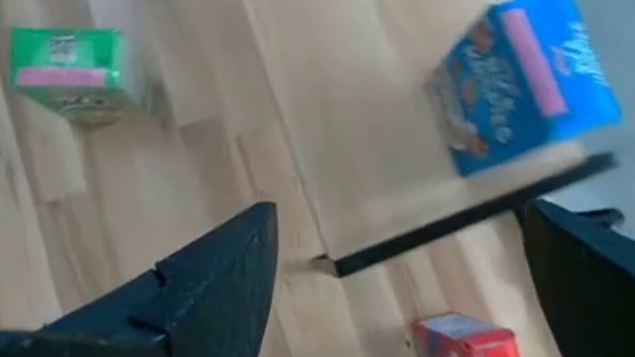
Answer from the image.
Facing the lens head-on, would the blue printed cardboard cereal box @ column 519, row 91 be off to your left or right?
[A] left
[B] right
A
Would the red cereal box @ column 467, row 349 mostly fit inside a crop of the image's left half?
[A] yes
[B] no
B
